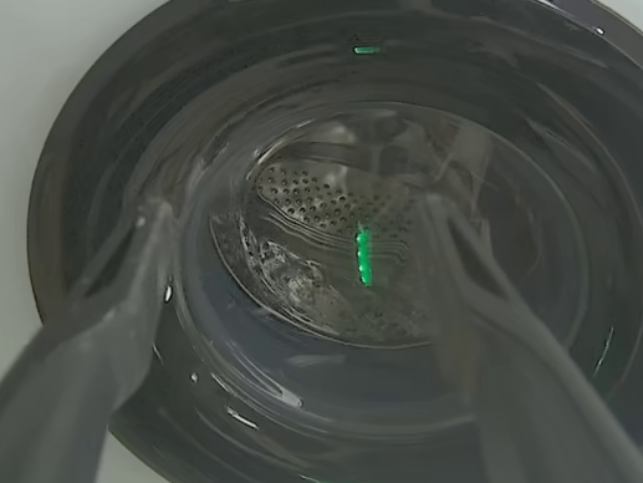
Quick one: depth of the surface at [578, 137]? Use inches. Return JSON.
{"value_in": 14.3}
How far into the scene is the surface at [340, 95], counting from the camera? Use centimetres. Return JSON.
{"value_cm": 36.9}
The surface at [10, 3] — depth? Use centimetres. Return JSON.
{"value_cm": 38.6}
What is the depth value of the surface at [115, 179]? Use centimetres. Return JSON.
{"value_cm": 40.8}
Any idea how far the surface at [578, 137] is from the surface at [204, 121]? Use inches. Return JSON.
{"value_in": 9.0}
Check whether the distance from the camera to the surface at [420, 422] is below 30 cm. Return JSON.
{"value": false}
